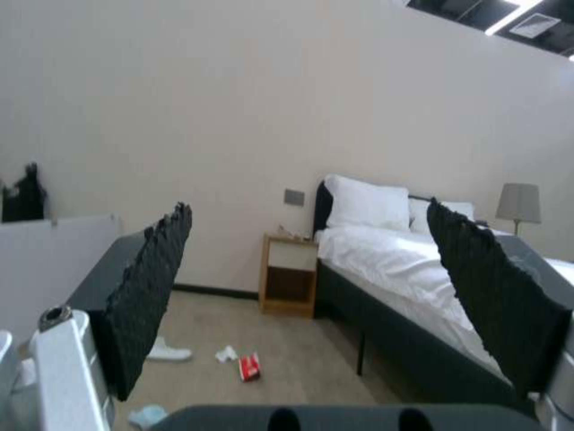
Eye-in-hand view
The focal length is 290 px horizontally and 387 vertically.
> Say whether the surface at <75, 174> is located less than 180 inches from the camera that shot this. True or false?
True
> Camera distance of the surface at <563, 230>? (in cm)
Roughly 306.2 centimetres
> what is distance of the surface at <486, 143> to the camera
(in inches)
Roughly 111.1 inches
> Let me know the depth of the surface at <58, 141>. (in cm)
Roughly 216.6 centimetres
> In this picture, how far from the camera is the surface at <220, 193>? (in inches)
Roughly 94.7 inches
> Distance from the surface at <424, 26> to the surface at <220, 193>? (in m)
Roughly 2.156 metres
